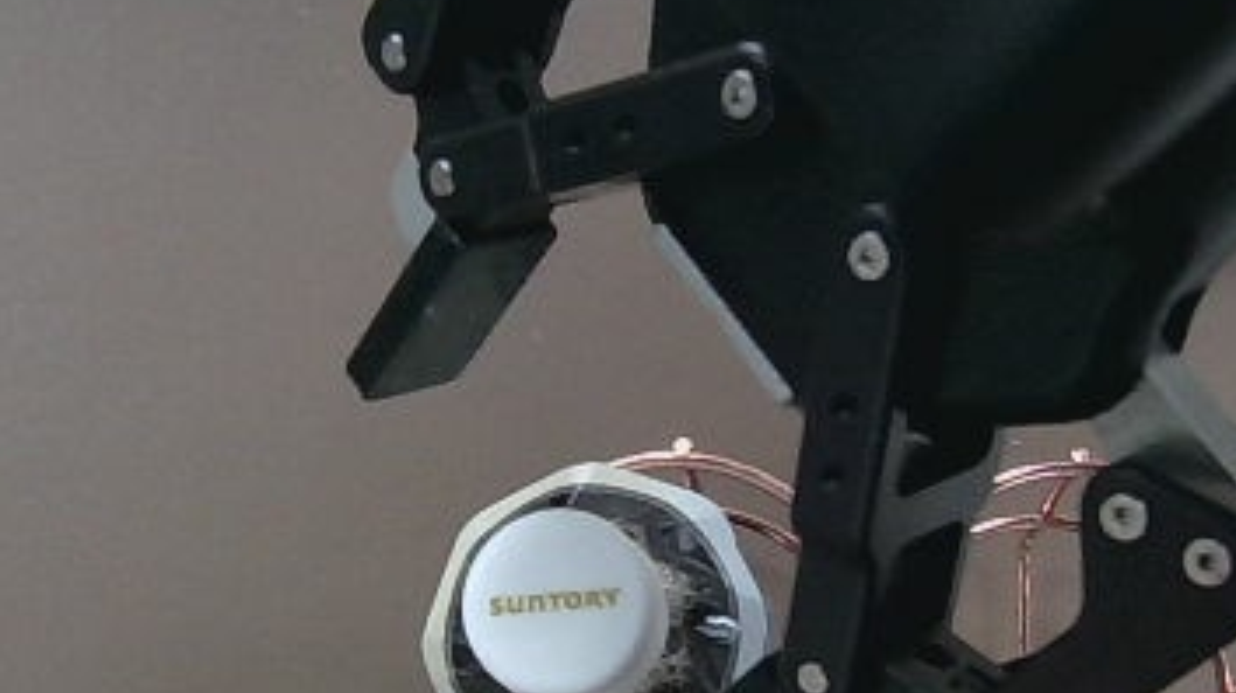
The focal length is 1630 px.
Input: Verify: width of the white cap located at column 565, row 607 > 7.1 centimetres? (yes/no)
Output: No
